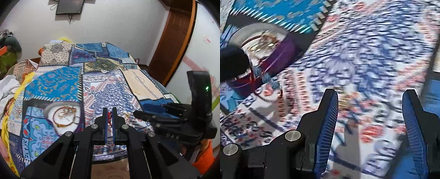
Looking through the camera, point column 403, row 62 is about 164 mm away.
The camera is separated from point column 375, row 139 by 138 mm.
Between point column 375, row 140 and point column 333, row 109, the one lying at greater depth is point column 375, row 140.
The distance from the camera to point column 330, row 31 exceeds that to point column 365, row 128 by 120 mm.
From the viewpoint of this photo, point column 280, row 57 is 238 mm away.
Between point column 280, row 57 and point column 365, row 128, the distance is 138 mm.
